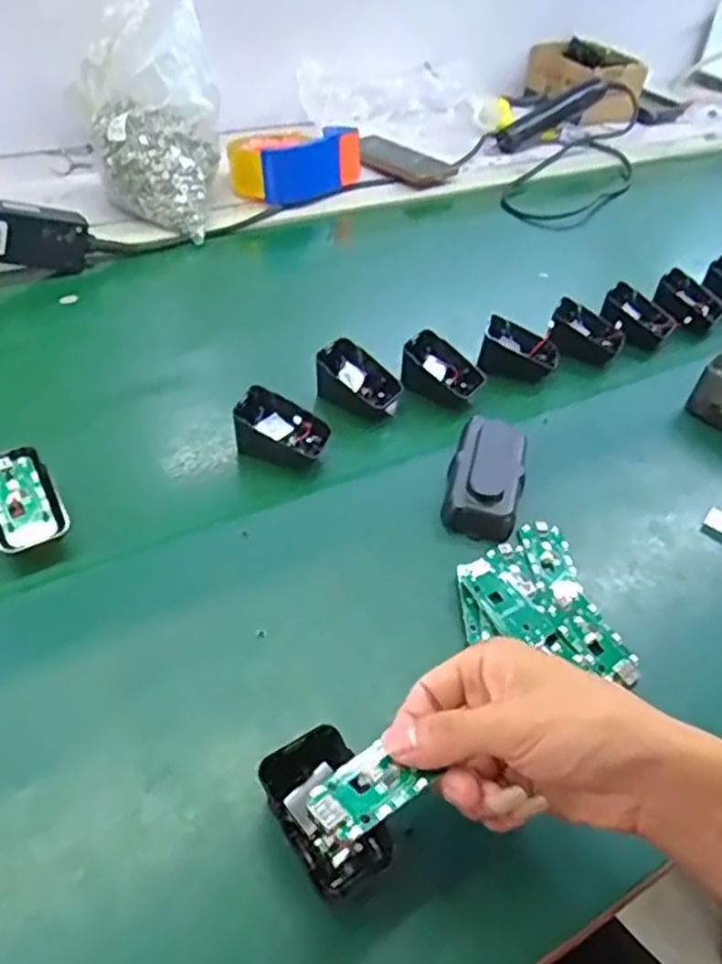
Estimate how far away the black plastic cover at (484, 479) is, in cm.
51.7
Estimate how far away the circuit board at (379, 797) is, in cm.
31.0
